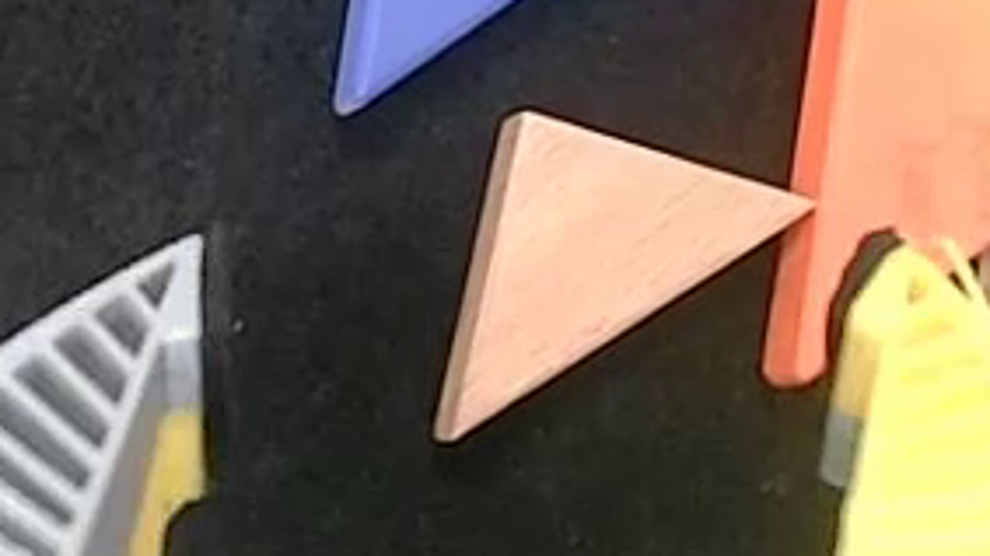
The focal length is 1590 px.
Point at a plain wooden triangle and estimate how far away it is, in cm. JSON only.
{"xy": [603, 274], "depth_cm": 17.0}
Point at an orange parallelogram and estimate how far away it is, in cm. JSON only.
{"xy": [935, 82], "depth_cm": 18.0}
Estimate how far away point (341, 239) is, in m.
0.17
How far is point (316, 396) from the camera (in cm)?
16.3
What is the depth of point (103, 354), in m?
0.12
